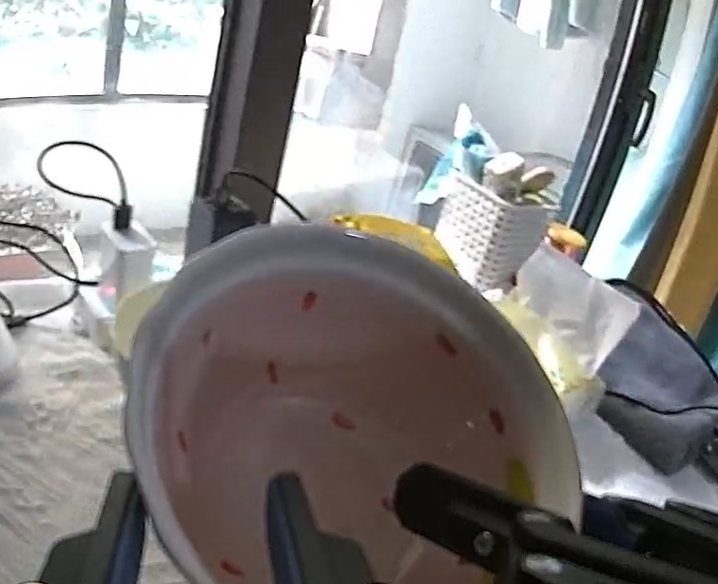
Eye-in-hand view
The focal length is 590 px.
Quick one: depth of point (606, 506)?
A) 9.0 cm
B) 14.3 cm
B
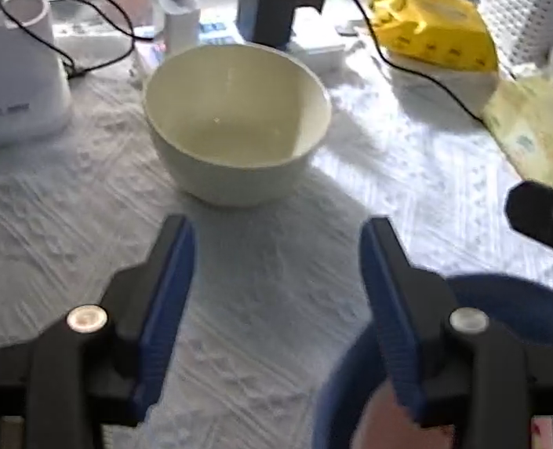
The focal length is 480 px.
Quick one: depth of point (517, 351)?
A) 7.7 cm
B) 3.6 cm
A
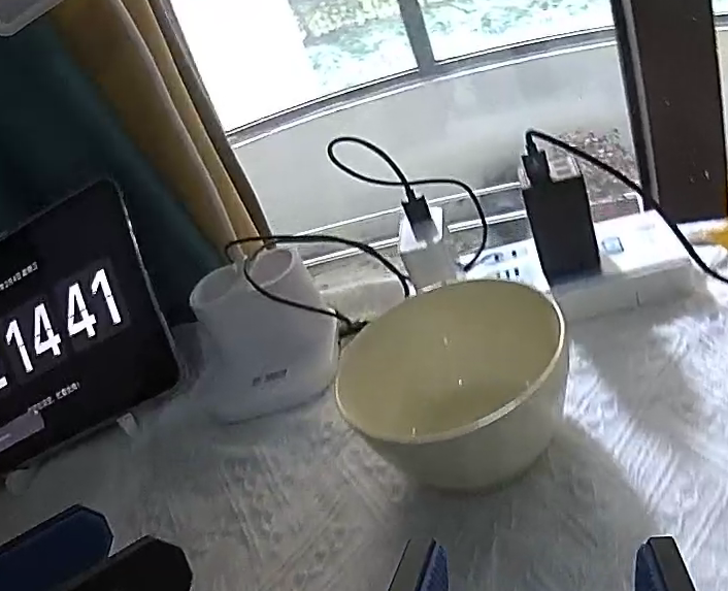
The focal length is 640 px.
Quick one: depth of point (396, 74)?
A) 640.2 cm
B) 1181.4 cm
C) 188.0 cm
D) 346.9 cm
C
